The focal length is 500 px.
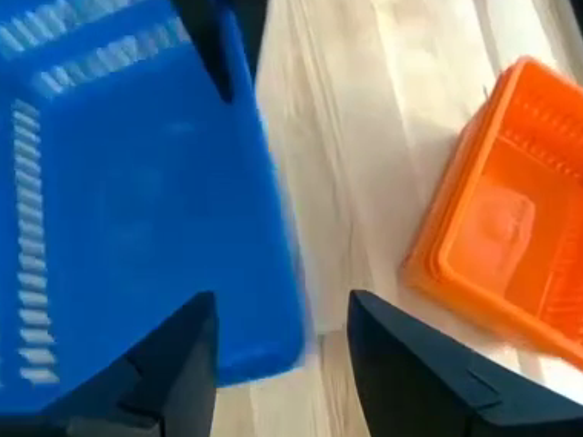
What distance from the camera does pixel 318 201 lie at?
32.1cm

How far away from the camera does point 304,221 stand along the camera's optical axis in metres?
0.314

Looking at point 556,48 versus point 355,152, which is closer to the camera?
point 355,152

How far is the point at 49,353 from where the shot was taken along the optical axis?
19.0 centimetres

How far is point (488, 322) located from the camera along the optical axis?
1.006 ft

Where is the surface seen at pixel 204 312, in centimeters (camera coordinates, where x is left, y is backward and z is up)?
(1.6, -9.1, -1.7)

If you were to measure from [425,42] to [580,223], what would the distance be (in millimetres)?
168

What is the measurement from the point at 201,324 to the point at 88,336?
0.425 ft

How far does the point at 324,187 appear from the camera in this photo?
32.5 centimetres

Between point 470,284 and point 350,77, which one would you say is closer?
point 470,284

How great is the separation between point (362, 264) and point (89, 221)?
0.174 m

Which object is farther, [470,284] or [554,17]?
[554,17]

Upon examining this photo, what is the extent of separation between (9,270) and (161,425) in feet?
0.541

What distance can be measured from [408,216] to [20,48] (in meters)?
0.246

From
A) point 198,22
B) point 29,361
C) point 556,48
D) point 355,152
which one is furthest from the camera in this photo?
point 556,48

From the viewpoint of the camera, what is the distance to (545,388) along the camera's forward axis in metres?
0.069

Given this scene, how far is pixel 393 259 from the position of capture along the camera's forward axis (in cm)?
32.6

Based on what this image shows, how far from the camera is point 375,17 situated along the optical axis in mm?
375

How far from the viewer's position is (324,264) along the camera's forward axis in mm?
311

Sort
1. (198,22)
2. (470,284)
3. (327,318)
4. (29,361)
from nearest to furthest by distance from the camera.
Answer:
(198,22)
(29,361)
(470,284)
(327,318)

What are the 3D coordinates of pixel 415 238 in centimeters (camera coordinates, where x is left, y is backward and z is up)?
(-7.9, -33.5, -1.3)

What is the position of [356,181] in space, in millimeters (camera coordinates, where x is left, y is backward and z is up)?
(-42, -333, 24)

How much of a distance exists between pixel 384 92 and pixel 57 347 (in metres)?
0.270
